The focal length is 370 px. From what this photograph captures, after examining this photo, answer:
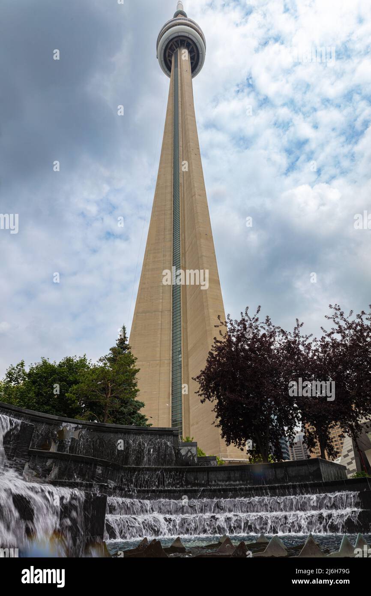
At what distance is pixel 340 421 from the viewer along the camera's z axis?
48.3 feet

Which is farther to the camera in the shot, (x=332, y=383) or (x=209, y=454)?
(x=209, y=454)

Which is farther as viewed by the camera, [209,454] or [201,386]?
[209,454]

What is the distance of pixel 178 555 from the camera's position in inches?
205

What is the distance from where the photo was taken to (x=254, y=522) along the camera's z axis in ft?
28.5

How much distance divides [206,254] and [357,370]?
26.0 meters

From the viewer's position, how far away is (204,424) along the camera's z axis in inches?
1211

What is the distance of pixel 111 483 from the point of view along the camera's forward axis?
1032 cm

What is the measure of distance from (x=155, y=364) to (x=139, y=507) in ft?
95.2

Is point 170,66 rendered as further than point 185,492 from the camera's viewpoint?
Yes

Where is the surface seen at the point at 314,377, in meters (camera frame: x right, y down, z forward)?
(5.20, 3.23, 15.06)

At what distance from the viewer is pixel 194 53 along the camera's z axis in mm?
65938

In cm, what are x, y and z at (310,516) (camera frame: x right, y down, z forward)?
(286, 499, 853)

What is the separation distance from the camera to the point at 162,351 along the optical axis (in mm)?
38812

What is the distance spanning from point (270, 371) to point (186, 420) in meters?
21.6

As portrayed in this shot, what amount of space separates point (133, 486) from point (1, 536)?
715cm

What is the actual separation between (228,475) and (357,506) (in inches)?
169

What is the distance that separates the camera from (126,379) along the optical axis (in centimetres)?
1855

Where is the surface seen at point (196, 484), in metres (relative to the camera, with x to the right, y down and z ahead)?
(0.35, 5.92, 11.86)

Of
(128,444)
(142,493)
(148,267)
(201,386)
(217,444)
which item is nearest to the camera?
(142,493)

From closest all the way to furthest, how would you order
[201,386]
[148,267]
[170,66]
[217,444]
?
[201,386], [217,444], [148,267], [170,66]

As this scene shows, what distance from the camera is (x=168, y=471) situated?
11.9 meters

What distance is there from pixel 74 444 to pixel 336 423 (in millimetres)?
10353
